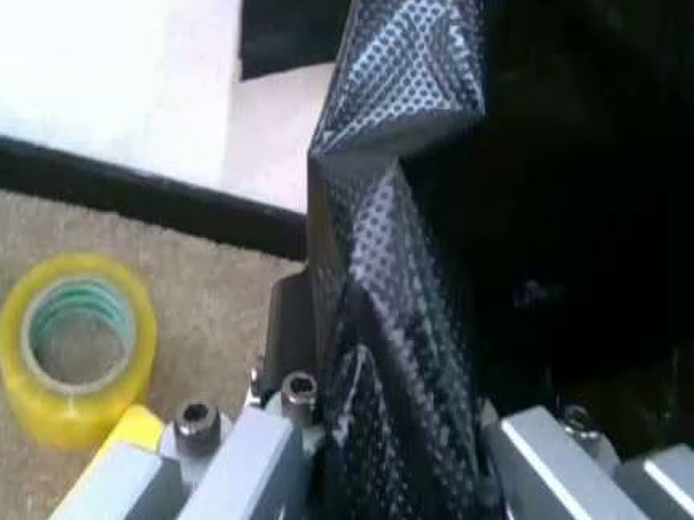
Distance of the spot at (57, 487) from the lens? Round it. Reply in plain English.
Estimated at 39 cm.
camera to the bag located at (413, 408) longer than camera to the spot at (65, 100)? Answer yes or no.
no
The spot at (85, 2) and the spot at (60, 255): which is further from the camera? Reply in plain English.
The spot at (60, 255) is further.
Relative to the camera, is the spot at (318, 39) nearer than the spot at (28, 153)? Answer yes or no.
yes
